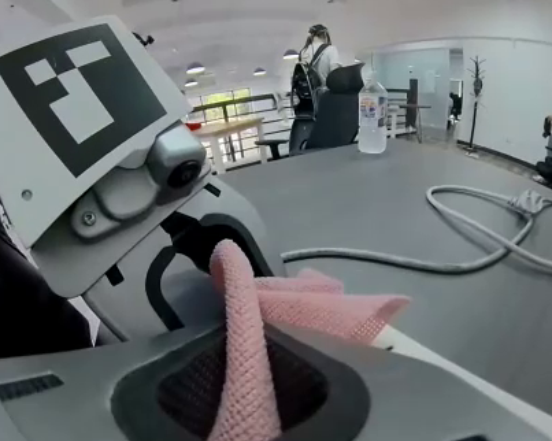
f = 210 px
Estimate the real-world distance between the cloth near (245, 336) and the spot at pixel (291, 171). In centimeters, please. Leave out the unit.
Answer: 40.0
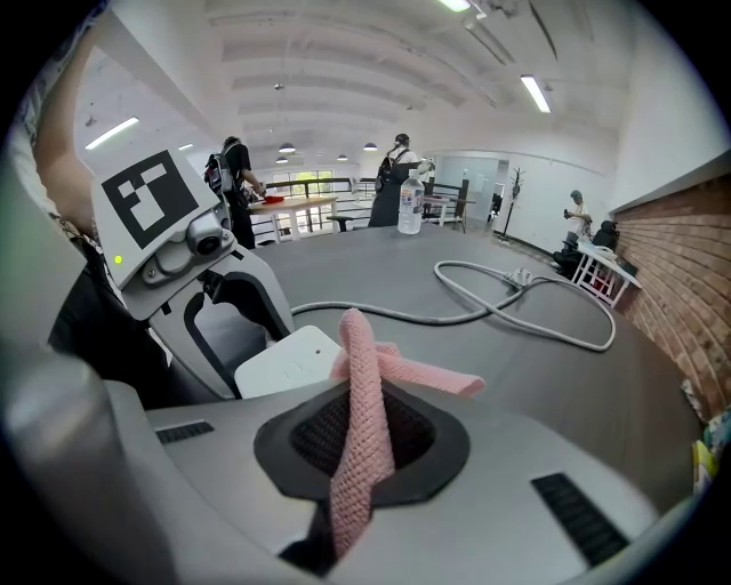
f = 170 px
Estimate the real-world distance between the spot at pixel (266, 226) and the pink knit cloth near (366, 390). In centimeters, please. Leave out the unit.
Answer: 341.8
